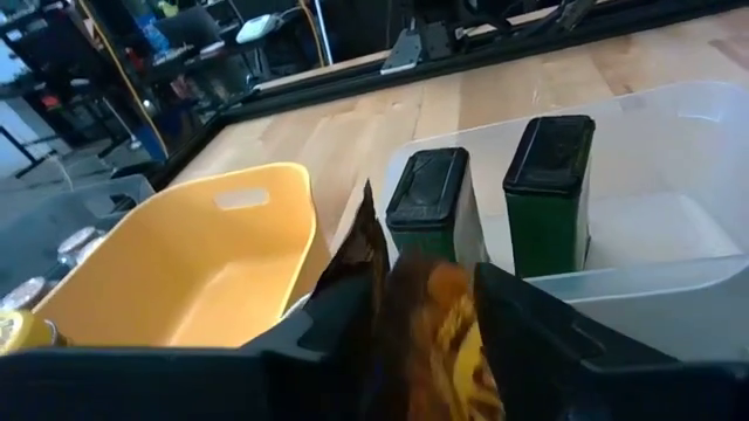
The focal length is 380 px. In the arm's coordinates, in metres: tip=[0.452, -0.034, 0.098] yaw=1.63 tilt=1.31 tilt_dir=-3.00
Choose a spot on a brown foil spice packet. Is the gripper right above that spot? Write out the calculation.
Brown foil spice packet: at (423, 308)
Where the gripper would land: (420, 301)
Error right in the image ≈ 0.000 m
Error up in the image ≈ 0.000 m
Image right, in the arm's axes = (cos(yaw), sin(yaw)) = (cos(1.63), sin(1.63)) = (-0.059, 0.998)
Image up, in the arm's axes = (-sin(yaw), cos(yaw)) = (-0.998, -0.059)
Move = error right · image right + error up · image up = 0.000 · (-0.059, 0.998) + 0.000 · (-0.998, -0.059) = (0.000, 0.000) m
Goal = tip + move = (0.452, -0.034) + (0.000, 0.000) = (0.452, -0.034) m
Distance to move = √(0.000² + 0.000²) = 0.000 m
Lined up (within 0.02 m)? 0.000 < 0.02, so yes
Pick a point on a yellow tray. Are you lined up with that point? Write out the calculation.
Yellow tray: at (212, 257)
Where the gripper would land: (420, 301)
Error right in the image ≈ -0.173 m
Error up in the image ≈ 0.146 m
Image right, in the arm's axes = (cos(yaw), sin(yaw)) = (cos(1.63), sin(1.63)) = (-0.059, 0.998)
Image up, in the arm's axes = (-sin(yaw), cos(yaw)) = (-0.998, -0.059)
Move = error right · image right + error up · image up = -0.173 · (-0.059, 0.998) + 0.146 · (-0.998, -0.059) = (-0.136, -0.181) m
Goal = tip + move = (0.452, -0.034) + (-0.136, -0.181) = (0.316, -0.215) m
Distance to move = √((-0.136)² + (-0.181)²) = 0.226 m
Lined up (within 0.02 m)? 0.226 ≥ 0.02, so no
